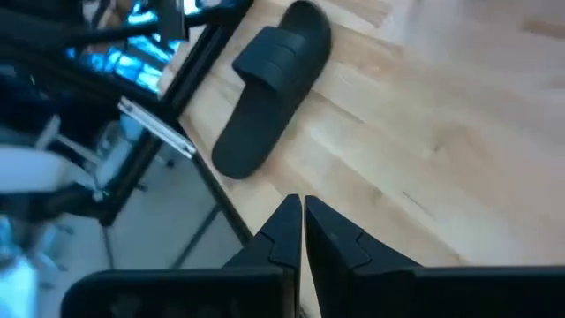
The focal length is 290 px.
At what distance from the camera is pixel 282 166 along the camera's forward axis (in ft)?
1.175

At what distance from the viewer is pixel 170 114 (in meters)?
0.544

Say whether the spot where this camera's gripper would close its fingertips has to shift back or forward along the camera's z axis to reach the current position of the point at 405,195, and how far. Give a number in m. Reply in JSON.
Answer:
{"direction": "forward", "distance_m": 0.151}

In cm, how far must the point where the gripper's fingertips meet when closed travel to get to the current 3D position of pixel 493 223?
18.4

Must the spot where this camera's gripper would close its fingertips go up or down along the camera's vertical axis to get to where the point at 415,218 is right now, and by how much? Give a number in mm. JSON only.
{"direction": "down", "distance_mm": 34}

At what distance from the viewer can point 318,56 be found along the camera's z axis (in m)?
0.348

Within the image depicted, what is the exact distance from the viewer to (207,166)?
1.481ft

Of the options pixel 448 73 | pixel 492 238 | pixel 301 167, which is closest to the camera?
pixel 492 238

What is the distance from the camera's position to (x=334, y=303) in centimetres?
6.9

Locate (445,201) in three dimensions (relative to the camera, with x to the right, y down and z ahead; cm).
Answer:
(13.7, 3.6, 23.8)

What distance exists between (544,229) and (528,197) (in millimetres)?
23

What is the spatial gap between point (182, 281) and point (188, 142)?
1.570 ft

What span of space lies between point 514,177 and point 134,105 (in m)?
0.531

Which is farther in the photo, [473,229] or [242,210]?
[242,210]

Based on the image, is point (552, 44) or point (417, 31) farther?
point (417, 31)

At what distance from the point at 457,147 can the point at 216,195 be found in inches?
12.03

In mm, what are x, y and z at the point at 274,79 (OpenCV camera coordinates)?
(-7, -90, 333)

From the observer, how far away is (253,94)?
0.380 m

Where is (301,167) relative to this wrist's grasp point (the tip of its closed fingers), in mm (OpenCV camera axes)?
(13, -7, 232)

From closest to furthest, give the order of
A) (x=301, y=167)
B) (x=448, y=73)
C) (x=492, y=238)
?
(x=492, y=238) → (x=448, y=73) → (x=301, y=167)

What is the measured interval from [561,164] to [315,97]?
9.20 inches

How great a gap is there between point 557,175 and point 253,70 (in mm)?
293

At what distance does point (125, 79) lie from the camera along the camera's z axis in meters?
0.525

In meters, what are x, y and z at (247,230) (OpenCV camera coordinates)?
(-0.042, 0.092, 0.364)

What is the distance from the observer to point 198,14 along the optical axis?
486 mm

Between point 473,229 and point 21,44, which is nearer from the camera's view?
point 473,229

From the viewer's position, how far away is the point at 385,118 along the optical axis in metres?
0.292
